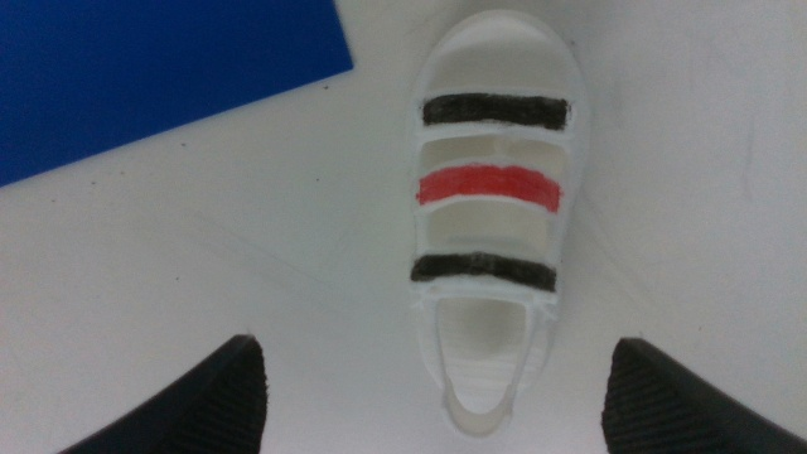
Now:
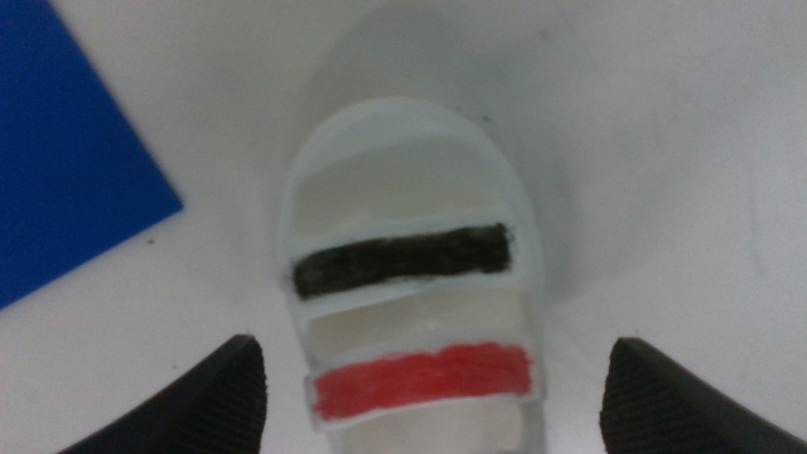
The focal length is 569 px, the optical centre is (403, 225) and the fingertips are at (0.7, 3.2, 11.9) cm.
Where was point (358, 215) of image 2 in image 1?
[473, 79]
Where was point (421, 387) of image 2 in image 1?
[489, 186]
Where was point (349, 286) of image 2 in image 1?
[458, 120]
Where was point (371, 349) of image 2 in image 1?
[461, 160]
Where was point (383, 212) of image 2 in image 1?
[492, 81]
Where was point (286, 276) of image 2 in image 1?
[420, 112]
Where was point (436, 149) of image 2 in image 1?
[534, 50]
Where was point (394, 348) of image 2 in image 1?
[476, 160]
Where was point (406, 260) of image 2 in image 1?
[498, 109]
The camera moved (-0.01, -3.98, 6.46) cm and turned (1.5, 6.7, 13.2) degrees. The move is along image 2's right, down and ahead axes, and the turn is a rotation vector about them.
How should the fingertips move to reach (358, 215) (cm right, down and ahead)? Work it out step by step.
In image 1: (473, 79)
Lens distortion: small
Without the rotation = (473, 79) rotated by (-1.5, -6.7, -13.2) degrees = (373, 91)
Shift in y = 91 − 215 = -124 px
Pixels from centre = 91 − 225 = -134 px
Depth = (focal length × move down − pixels from centre × move ahead) ÷ shift = (569 × (-3.98) − (-134) × 6.46) ÷ (-124) = (-2264.62 − (-865.64)) ÷ (-124) = -1398.98 ÷ (-124) = 11.3 cm
Right of the camera = (x − centre x) × depth ÷ focal length = (358 − 403) × 11.3 ÷ 569 = -0.9 cm
Down from the camera = (y − centre y) × depth ÷ focal length = (215 − 225) × 11.3 ÷ 569 = -0.2 cm
From the fingertips = (right, down, depth) − fingertips = (-0.9, -0.2, 11.3) − (0.7, 3.2, 11.9) = (-1.6, -3.4, -0.6) cm
Between the fingers? no
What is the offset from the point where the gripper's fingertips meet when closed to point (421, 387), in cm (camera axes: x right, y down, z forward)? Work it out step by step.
In image 1: (489, 186)
Lens distortion: small
Without the rotation = (489, 186) rotated by (-1.5, -6.7, -13.2) degrees = (413, 190)
Shift in y = 190 − 387 = -197 px
Pixels from centre = 190 − 225 = -35 px
Depth = (focal length × move down − pixels from centre × move ahead) ÷ shift = (569 × (-3.98) − (-35) × 6.46) ÷ (-197) = (-2264.62 − (-226.1)) ÷ (-197) = -2038.52 ÷ (-197) = 10.3 cm
Right of the camera = (x − centre x) × depth ÷ focal length = (421 − 403) × 10.3 ÷ 569 = 0.3 cm
Down from the camera = (y − centre y) × depth ÷ focal length = (387 − 225) × 10.3 ÷ 569 = 2.9 cm
From the fingertips = (right, down, depth) − fingertips = (0.3, 2.9, 10.3) − (0.7, 3.2, 11.9) = (-0.4, -0.3, -1.6) cm
Between the fingers? yes
